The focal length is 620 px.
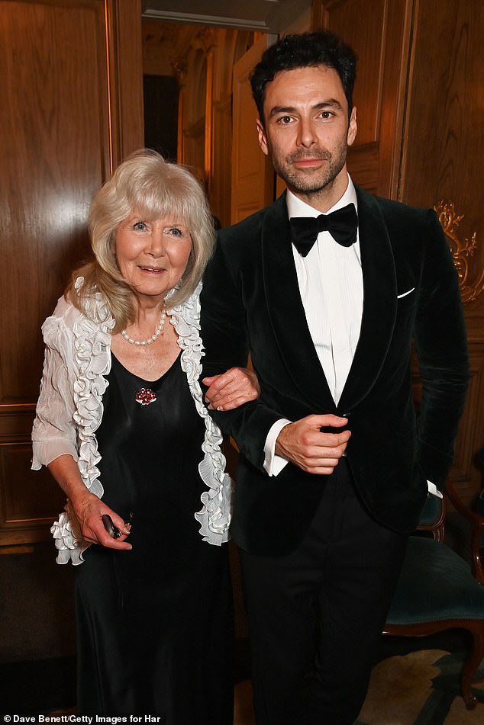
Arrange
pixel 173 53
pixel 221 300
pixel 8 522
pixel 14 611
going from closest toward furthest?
pixel 221 300 → pixel 14 611 → pixel 8 522 → pixel 173 53

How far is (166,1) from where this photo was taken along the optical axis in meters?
3.71

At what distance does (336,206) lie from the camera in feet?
5.19

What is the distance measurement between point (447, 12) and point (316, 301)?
8.25ft

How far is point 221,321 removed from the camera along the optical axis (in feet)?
5.41

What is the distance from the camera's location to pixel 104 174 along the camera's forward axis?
11.1 feet

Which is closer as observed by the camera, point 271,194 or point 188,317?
point 188,317

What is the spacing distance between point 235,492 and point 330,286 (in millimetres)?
632

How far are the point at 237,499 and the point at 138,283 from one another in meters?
0.64

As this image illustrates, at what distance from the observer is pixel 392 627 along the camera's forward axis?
7.01ft

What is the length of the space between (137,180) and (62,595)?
2.36 m

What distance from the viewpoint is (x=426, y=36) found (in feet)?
10.5

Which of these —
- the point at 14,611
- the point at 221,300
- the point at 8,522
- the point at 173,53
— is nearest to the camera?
the point at 221,300

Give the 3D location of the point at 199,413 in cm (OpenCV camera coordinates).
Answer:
(-12, 14, 169)

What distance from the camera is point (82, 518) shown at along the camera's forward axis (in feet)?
5.07

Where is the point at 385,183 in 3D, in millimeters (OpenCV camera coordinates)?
(769, -959, 3318)

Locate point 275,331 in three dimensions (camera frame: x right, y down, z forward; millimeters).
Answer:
(82, -77, 1526)

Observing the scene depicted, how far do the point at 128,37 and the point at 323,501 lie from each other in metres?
2.74

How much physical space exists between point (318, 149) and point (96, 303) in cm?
70

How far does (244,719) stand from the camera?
7.31ft

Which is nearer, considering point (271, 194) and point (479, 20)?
point (479, 20)

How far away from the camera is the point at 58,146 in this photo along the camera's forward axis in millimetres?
3289

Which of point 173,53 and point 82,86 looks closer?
point 82,86
